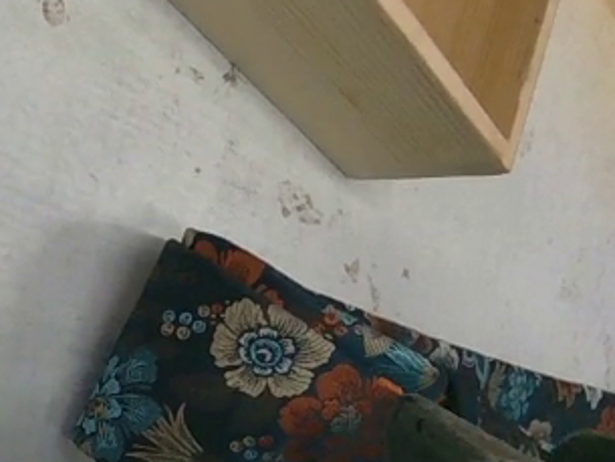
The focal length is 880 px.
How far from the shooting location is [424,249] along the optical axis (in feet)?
1.089

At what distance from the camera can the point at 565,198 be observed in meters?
0.430

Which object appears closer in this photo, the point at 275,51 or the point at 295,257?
the point at 275,51

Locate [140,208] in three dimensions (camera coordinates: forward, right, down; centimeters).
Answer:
(22.0, -4.3, -0.6)

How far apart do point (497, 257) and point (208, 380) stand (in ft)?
0.686

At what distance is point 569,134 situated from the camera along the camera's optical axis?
16.95 inches

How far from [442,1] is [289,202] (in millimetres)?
88

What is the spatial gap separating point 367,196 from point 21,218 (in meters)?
0.139

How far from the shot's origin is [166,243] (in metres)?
0.209

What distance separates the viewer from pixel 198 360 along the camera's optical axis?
0.194 m

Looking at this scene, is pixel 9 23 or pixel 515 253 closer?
pixel 9 23

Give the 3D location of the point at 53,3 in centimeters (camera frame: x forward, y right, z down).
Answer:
(19.9, -5.9, -5.2)

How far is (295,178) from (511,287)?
15.3 centimetres

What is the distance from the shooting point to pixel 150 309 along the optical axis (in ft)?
0.656

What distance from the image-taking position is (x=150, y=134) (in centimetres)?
22.3

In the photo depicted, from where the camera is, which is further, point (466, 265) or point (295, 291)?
point (466, 265)

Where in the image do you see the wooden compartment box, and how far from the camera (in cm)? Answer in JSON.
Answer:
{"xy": [309, 7], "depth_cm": 21.5}

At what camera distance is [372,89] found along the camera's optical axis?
0.241m
